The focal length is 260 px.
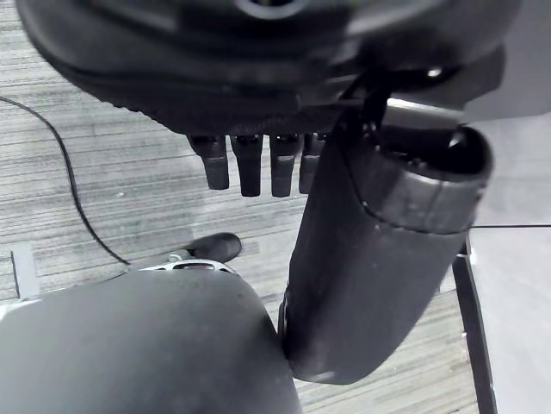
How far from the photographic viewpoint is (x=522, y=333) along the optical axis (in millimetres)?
624

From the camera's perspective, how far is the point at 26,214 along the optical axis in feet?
1.678

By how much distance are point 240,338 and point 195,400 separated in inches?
1.01

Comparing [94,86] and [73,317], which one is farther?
[73,317]

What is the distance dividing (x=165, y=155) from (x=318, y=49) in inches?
23.57

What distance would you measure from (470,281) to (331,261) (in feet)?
2.803

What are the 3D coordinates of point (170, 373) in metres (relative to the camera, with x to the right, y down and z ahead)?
(-0.042, 0.055, 0.093)

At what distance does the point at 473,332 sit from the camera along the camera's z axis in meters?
0.758

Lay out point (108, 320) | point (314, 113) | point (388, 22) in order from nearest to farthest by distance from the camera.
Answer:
point (388, 22), point (314, 113), point (108, 320)

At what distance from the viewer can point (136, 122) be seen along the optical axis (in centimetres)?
55.6

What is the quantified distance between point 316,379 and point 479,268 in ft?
2.609

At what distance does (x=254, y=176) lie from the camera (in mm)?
154

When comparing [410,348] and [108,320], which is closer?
[108,320]

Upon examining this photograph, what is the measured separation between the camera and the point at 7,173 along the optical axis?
0.504 meters

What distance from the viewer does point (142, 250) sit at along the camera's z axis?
0.553 m

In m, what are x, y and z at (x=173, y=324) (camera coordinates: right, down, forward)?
(-0.047, 0.044, 0.107)

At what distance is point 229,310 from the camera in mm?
119

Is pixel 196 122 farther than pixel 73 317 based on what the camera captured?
No

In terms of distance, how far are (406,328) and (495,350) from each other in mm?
890

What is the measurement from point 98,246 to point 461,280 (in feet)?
3.042

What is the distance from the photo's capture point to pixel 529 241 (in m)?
0.569

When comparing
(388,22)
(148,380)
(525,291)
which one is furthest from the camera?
(525,291)

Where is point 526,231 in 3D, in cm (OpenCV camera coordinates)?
(52.7, 3.2, 57.3)
